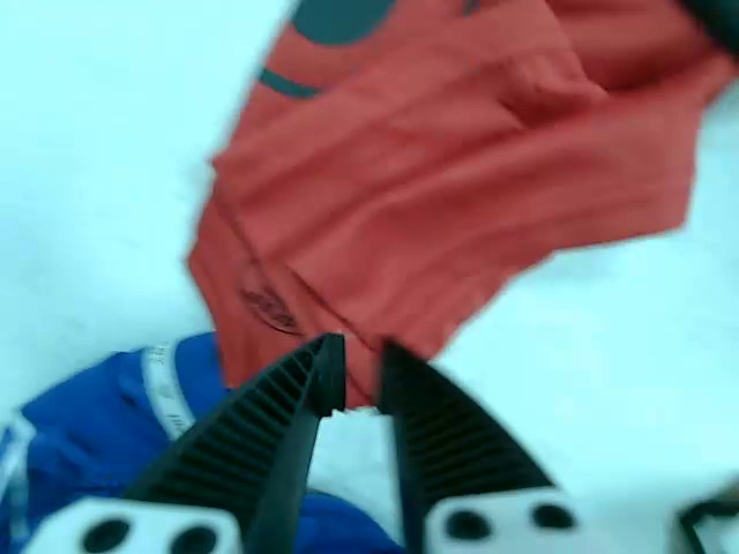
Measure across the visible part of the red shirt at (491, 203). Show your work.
True span ≈ 14.7 cm
Edges: (206, 203), (687, 203)
Span in pixels = 687 − 206 = 481 px
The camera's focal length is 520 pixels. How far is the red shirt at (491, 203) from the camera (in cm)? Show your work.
Distance = focal length × true span ÷ span in pixels = 520 × 14.7 ÷ 481 = 15.9 cm
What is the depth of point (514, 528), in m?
0.07
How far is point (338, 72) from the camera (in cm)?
15.8
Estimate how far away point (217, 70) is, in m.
0.17
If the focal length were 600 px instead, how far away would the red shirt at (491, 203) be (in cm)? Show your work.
Distance = focal length × true span ÷ span in pixels = 600 × 14.7 ÷ 481 = 18.3 cm
